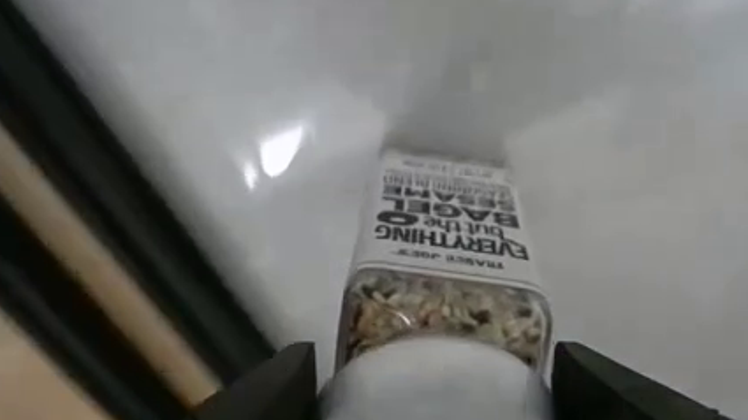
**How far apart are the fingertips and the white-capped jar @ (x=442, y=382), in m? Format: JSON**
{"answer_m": 0.021}

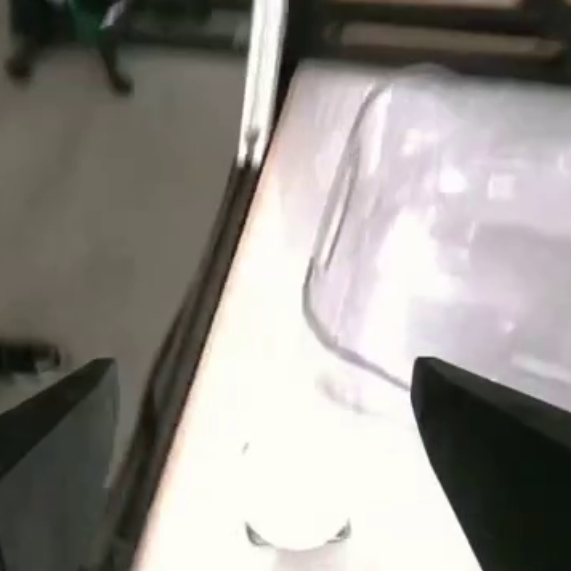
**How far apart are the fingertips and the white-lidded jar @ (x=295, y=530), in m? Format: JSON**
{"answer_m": 0.212}

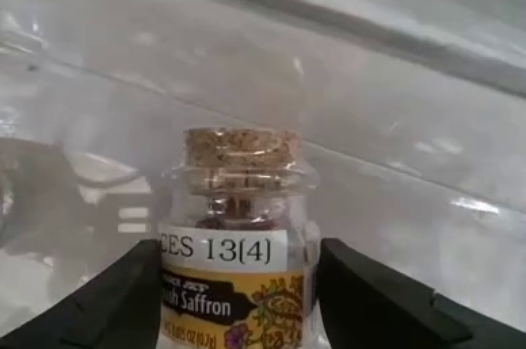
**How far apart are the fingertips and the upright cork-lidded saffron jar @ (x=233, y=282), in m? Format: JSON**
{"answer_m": 0.018}

